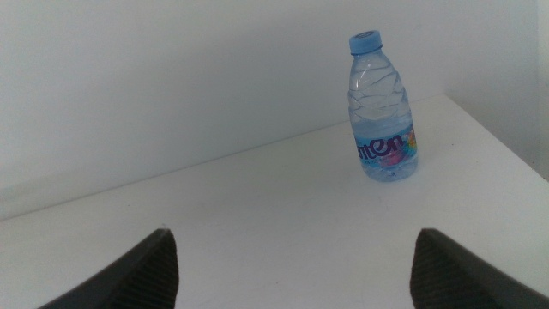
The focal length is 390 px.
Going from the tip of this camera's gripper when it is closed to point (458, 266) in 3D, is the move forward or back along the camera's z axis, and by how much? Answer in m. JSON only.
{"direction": "back", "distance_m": 0.027}

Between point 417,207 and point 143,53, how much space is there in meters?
0.444

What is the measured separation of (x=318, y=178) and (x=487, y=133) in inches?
8.27

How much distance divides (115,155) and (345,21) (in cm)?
44.1

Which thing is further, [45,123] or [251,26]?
[45,123]

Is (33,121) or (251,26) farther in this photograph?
(33,121)

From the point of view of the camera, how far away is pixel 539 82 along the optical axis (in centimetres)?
58.3

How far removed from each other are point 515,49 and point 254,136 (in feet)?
1.350

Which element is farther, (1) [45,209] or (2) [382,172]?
(1) [45,209]

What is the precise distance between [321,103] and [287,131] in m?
0.073

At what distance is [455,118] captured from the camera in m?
0.529

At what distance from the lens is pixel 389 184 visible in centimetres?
43.9

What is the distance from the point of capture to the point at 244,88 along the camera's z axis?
2.000 ft

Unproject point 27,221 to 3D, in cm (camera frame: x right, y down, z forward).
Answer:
(-42.3, 11.5, 66.9)

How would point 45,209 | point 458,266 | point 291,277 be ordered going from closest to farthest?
point 458,266, point 291,277, point 45,209

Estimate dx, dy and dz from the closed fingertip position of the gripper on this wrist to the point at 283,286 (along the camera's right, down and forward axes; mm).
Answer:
(1, 88, 233)

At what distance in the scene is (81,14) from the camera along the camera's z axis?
563 millimetres

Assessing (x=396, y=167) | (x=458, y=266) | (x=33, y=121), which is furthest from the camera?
(x=33, y=121)

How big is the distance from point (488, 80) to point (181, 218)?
493 mm

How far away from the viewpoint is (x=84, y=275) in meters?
0.468

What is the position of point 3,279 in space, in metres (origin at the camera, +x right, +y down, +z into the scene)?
(-0.358, 0.166, 0.511)

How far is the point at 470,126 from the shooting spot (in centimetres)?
49.8

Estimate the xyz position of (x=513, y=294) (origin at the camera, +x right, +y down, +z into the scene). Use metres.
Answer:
(0.048, 0.028, 0.078)

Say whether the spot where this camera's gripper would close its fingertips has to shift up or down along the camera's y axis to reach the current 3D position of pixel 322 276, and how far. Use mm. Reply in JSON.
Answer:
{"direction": "down", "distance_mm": 78}

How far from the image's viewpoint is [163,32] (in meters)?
0.571

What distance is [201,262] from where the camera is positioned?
1.378ft

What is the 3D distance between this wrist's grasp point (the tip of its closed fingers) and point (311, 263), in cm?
25.9
